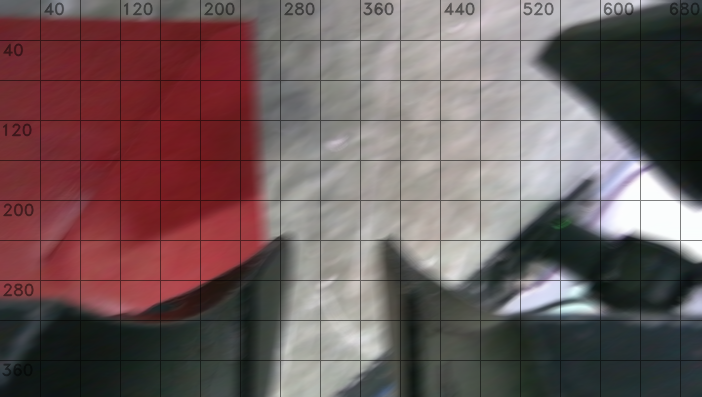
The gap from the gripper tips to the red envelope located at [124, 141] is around 8.7 cm.
